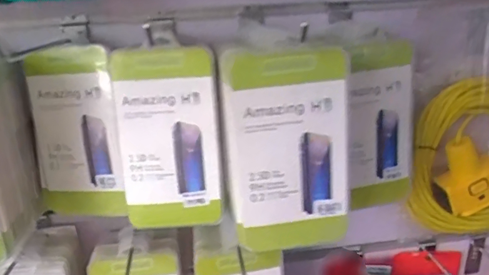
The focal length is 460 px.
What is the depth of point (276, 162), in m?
0.354
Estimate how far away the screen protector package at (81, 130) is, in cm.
44.8
